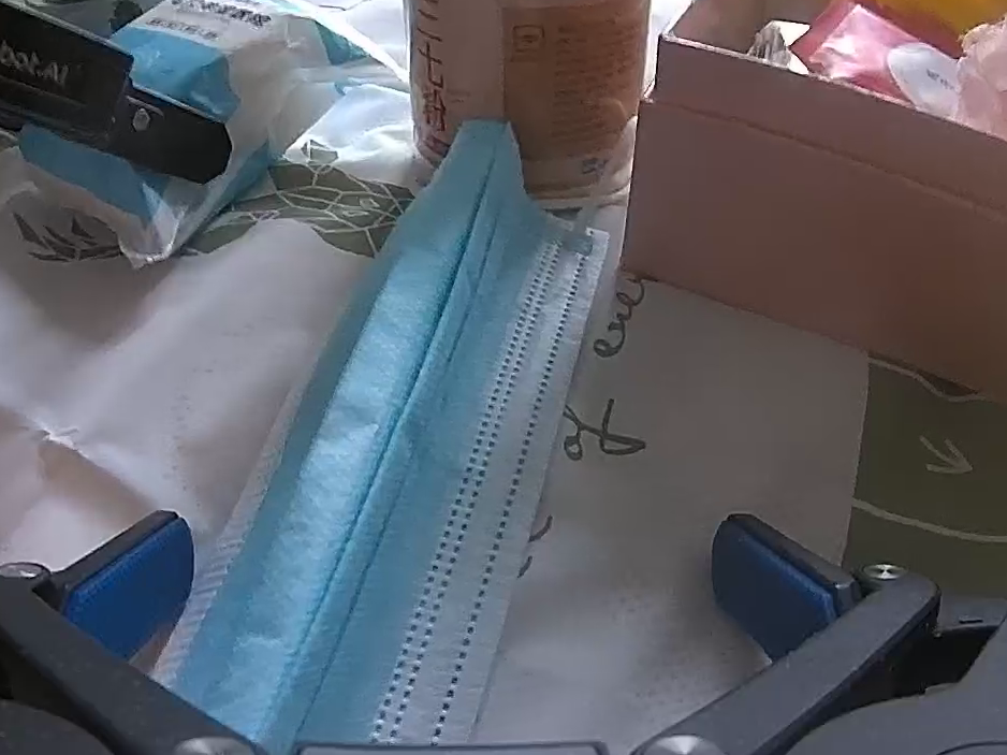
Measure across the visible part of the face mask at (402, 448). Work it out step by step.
Real span ≈ 5.6 cm
Edge pixels: (304, 394), (532, 520)
Apparent span = √((532 − 304)² + (520 − 394)²) = 260 px
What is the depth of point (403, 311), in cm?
18.0
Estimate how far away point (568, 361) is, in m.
0.183
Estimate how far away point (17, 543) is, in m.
0.149
